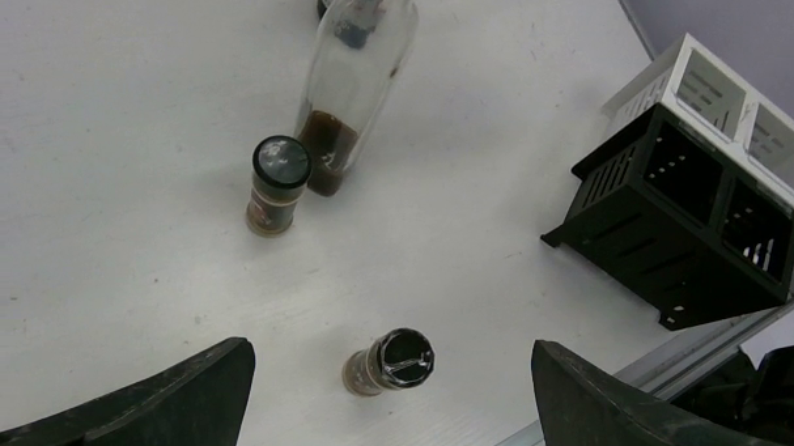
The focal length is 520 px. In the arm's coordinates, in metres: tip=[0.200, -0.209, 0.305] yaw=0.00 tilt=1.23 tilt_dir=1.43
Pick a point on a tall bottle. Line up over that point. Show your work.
Tall bottle: at (368, 26)
Spot straight below the gripper: (270, 419)
Error right in the image ≈ 0.012 m
Error up in the image ≈ 0.204 m
Image right, in the arm's axes = (cos(yaw), sin(yaw)) = (cos(0.00), sin(0.00)) = (1.000, 0.000)
Image up, in the arm's axes = (-sin(yaw), cos(yaw)) = (0.000, 1.000)
Move = error right × image right + error up × image up = 0.012 × (1.000, 0.000) + 0.204 × (0.000, 1.000) = (0.012, 0.204) m
New position = tip + move = (0.200, -0.209) + (0.012, 0.204) = (0.212, -0.005) m
Length of the move = √(0.012² + 0.204²) = 0.204 m
Lined up before moving (within 0.02 m)? 0.204 ≥ 0.02, so no
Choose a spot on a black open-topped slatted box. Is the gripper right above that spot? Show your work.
Black open-topped slatted box: at (667, 215)
Spot straight below the gripper: (270, 419)
Error right in the image ≈ 0.297 m
Error up in the image ≈ 0.168 m
Image right, in the arm's axes = (cos(yaw), sin(yaw)) = (cos(0.00), sin(0.00)) = (1.000, 0.000)
Image up, in the arm's axes = (-sin(yaw), cos(yaw)) = (0.000, 1.000)
Move = error right × image right + error up × image up = 0.297 × (1.000, 0.000) + 0.168 × (0.000, 1.000) = (0.297, 0.168) m
New position = tip + move = (0.200, -0.209) + (0.297, 0.168) = (0.497, -0.041) m
Length of the move = √(0.297² + 0.168²) = 0.341 m
Lined up (within 0.02 m)? 0.341 ≥ 0.02, so no
